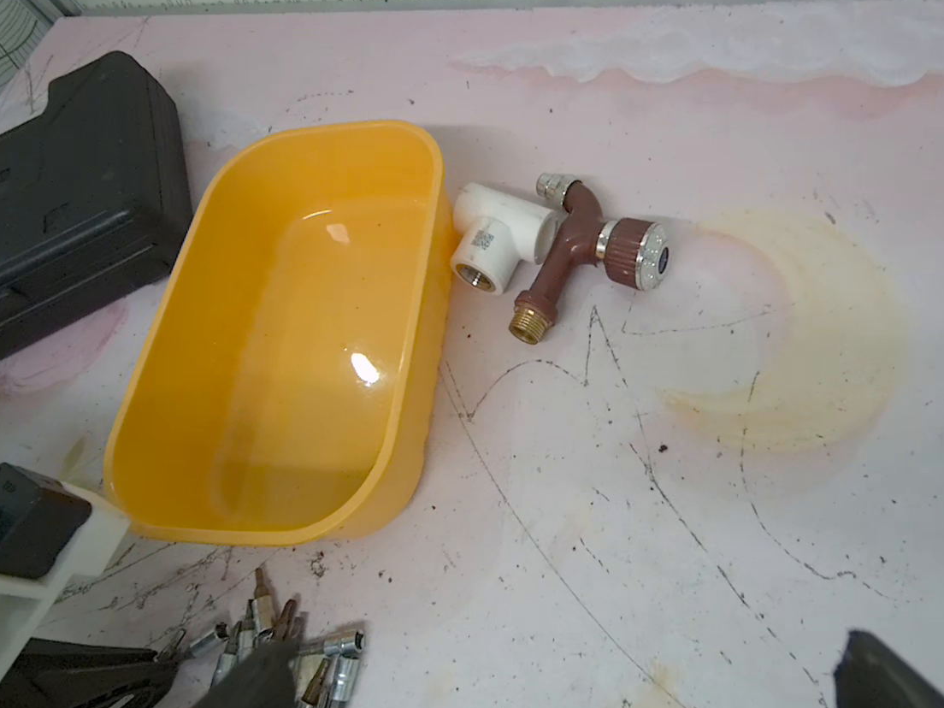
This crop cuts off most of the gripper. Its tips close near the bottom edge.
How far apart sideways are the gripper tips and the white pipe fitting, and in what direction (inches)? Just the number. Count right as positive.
-1.4
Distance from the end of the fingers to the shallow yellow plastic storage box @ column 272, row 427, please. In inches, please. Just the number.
12.7
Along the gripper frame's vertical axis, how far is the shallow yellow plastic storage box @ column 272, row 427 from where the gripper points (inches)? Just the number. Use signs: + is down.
4.8
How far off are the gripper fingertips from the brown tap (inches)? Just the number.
10.2
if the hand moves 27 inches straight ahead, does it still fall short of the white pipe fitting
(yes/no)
no
